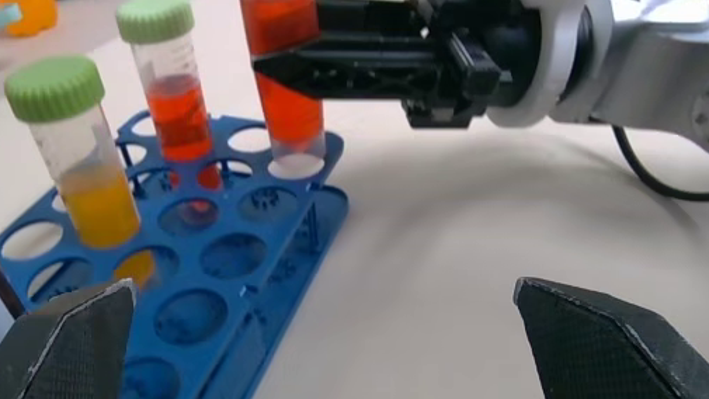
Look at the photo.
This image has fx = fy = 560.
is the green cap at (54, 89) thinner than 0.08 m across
Yep.
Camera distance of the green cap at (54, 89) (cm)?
19.9 cm.
